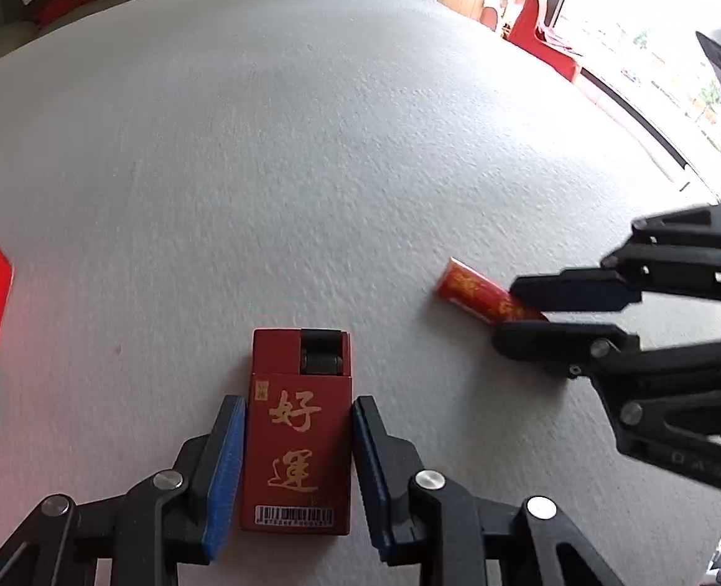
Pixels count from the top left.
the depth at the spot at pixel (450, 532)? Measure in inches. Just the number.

2.4

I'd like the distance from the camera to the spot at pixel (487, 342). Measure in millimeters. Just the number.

164

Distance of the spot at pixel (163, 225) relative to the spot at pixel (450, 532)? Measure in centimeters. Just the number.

16.9

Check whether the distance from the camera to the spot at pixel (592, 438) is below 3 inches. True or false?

False.

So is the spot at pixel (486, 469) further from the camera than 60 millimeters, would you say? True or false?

True.

